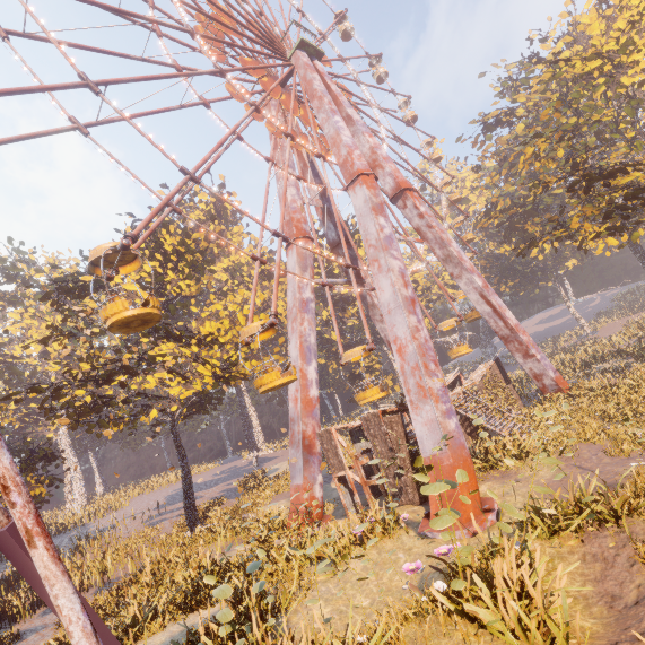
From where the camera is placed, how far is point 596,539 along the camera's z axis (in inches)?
293

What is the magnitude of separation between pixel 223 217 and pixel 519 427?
152ft

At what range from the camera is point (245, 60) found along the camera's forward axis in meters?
21.5

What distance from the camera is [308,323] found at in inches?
816

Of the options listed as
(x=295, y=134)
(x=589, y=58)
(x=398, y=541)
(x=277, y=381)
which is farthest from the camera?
(x=295, y=134)

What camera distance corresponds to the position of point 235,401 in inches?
3139

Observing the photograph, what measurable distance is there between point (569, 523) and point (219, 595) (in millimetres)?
7936

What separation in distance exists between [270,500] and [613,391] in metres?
21.2

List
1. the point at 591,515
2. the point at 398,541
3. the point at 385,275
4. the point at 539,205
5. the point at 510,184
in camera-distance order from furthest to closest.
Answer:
the point at 510,184 > the point at 539,205 > the point at 385,275 > the point at 398,541 > the point at 591,515

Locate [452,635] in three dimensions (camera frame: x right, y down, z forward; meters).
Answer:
(2.07, 4.97, 5.58)

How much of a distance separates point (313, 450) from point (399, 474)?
17.5 feet

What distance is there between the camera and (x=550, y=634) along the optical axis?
5156 millimetres

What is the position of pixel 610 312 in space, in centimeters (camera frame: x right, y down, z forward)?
(5191, -183, 6354)

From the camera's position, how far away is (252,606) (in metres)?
9.80

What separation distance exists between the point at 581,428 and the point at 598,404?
11.1ft

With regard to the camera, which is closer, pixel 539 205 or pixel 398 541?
pixel 398 541

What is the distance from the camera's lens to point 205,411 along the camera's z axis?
2591 centimetres

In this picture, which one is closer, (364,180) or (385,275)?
(385,275)

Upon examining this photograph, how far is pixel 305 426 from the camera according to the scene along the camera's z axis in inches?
719

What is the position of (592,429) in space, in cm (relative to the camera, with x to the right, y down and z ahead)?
(1150, 456, 1494)

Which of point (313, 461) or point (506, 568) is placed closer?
point (506, 568)

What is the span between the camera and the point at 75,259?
5649cm

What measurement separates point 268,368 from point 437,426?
254 inches
